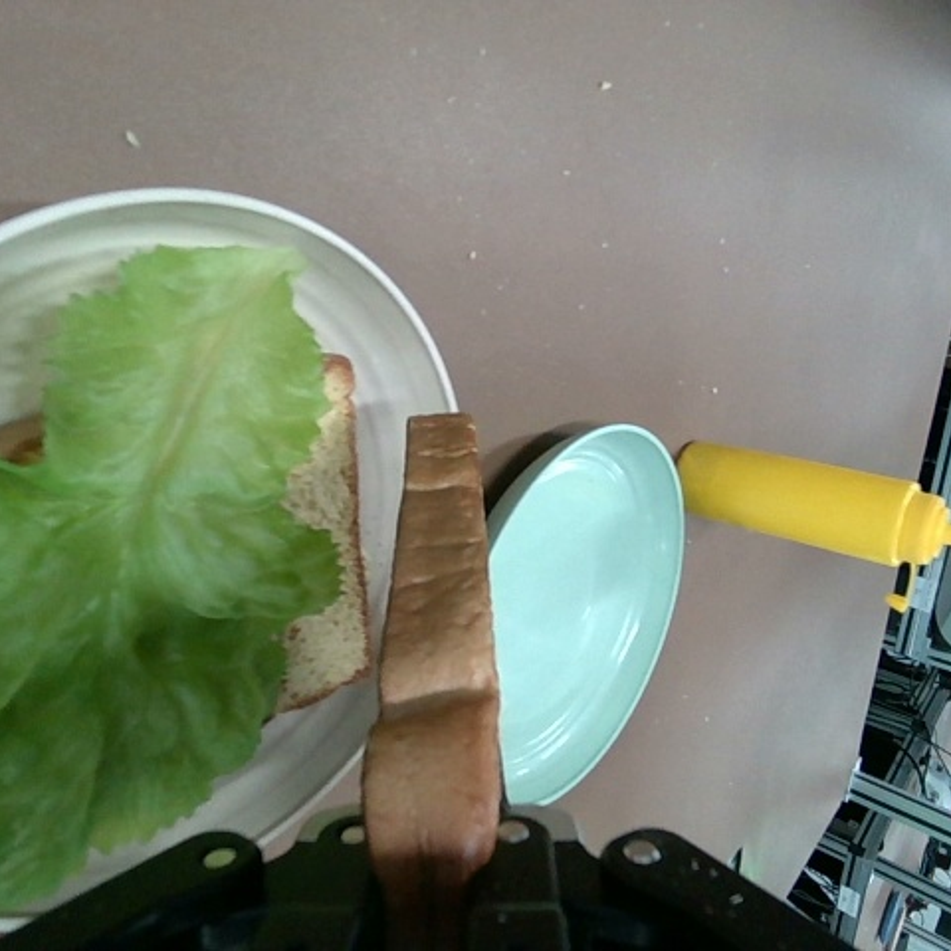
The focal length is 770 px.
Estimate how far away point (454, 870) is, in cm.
10.5
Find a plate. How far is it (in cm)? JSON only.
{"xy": [353, 300], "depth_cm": 23.9}
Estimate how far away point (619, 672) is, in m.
0.460
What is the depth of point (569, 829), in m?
0.127
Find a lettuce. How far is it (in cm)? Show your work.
Location: (96, 575)
Edges: (112, 278), (112, 848)
Size in pixels = 848 - 278 = 570 px
Physical size ≈ 14.1 cm
Distance = focal length × physical size / size in pixels = 770 × 14.1 / 570 = 19.0 cm
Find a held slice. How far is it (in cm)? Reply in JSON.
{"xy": [440, 634], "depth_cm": 13.1}
